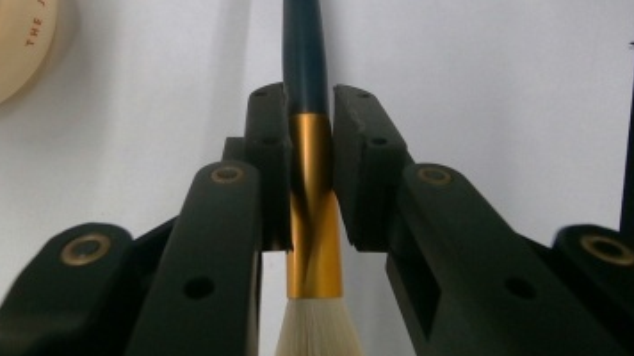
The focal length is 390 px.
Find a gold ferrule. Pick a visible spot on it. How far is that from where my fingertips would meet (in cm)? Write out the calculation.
Where the fingertips would meet: at (303, 138), depth: about 10.8 cm
Gold ferrule: at (314, 257), depth: about 10.1 cm
Ahead = object depth - fingertip depth = 10.1 - 10.8 = -0.7 cm
Right of the fingertips: about 0.3 cm
Down from the fingertips: about 3.1 cm
Total distance = sqrt(ahead^2 + right^2 + down^2) = sqrt((-0.7)^2 + 0.3^2 + 3.1^2) = 3.2 cm
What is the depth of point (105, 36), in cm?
17.5
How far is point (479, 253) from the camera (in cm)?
6.1
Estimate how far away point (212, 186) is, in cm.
7.6
